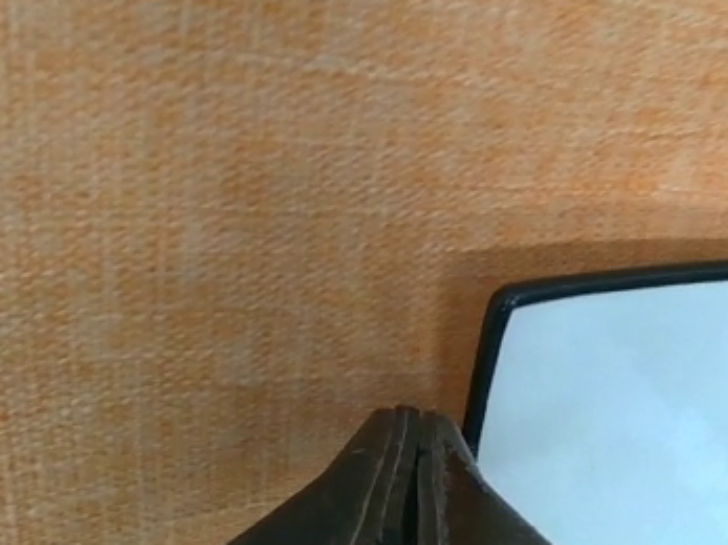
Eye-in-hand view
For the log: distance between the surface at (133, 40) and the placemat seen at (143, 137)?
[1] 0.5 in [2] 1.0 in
1

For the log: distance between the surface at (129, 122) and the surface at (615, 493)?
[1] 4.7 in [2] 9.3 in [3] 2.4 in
1

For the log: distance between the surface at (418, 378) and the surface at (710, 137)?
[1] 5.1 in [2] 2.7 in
2

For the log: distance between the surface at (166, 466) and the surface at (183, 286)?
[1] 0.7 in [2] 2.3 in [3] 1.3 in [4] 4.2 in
3

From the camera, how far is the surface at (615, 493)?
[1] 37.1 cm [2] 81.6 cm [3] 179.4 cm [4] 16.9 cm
4

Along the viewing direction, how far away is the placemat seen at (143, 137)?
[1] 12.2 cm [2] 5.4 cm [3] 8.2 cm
1

